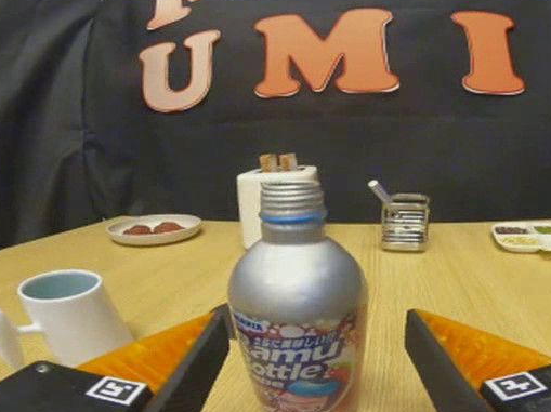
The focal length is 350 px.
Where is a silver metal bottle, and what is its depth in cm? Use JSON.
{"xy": [297, 302], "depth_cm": 15.7}
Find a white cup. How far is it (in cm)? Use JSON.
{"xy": [66, 316], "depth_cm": 22.3}
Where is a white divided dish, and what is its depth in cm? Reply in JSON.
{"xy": [538, 235], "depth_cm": 58.3}
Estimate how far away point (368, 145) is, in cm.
86.5
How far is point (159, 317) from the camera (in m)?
0.371
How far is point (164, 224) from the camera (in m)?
0.765
